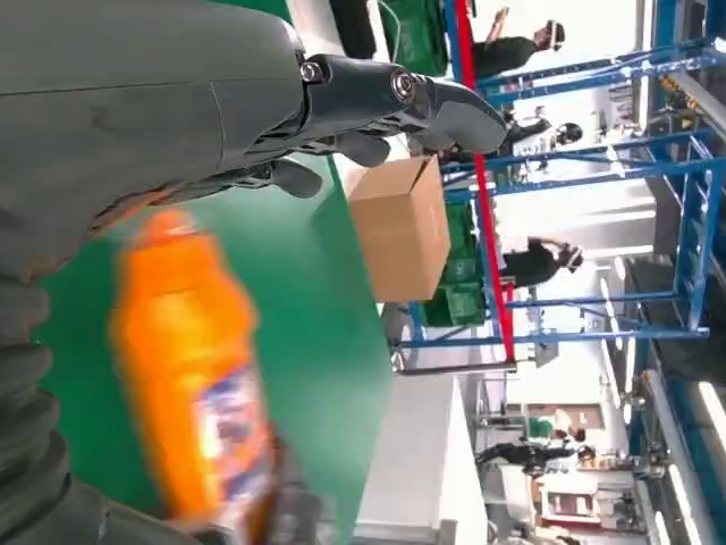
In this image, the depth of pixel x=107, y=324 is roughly 14.2 inches.
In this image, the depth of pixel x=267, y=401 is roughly 21.9 inches.
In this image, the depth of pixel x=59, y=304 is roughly 13.0 inches.
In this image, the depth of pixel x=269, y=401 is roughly 22.0 inches.
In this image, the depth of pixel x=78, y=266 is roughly 13.6 inches.
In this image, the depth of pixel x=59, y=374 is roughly 12.8 inches.
